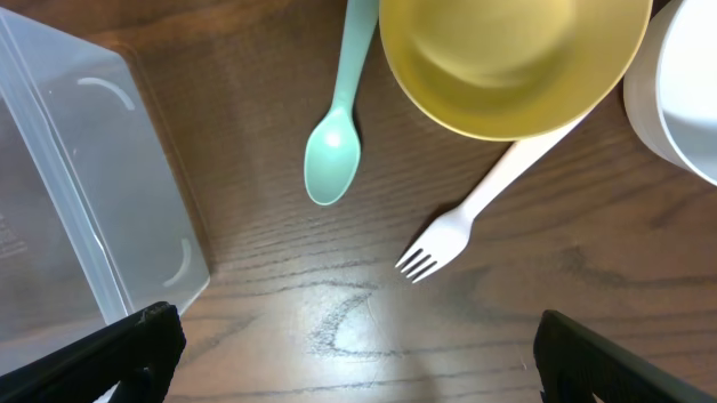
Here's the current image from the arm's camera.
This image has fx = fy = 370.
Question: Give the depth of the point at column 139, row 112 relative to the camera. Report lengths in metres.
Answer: 0.229

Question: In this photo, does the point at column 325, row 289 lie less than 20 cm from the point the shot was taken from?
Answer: No.

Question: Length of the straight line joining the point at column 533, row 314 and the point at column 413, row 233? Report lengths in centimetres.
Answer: 9.6

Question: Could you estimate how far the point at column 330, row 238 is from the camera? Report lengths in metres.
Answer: 0.242

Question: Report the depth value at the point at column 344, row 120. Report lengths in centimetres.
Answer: 21.7

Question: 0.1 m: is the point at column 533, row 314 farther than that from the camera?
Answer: Yes.

